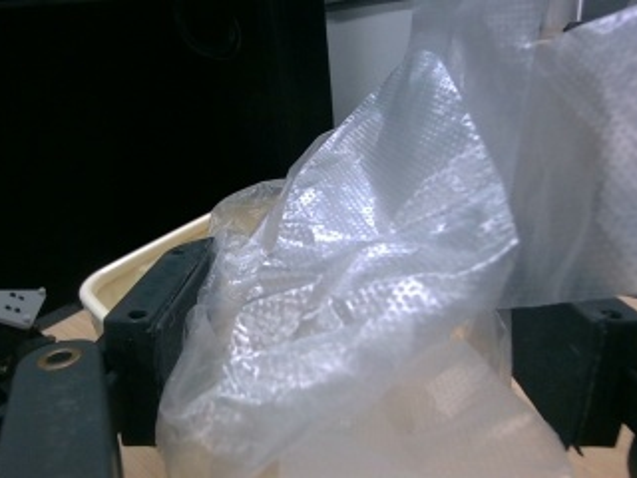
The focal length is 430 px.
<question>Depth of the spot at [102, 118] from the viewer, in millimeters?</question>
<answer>That's 1356 millimeters.</answer>
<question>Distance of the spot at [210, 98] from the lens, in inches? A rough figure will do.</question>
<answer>The depth is 62 inches.</answer>
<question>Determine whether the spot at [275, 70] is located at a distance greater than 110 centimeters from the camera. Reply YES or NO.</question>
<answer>YES</answer>
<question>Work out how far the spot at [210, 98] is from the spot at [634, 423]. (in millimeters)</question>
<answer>1657 millimeters</answer>
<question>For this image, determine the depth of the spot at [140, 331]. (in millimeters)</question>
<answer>It's about 68 millimeters away.</answer>
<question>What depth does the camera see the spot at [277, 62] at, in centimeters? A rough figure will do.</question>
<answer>I'd estimate 165 centimeters.</answer>
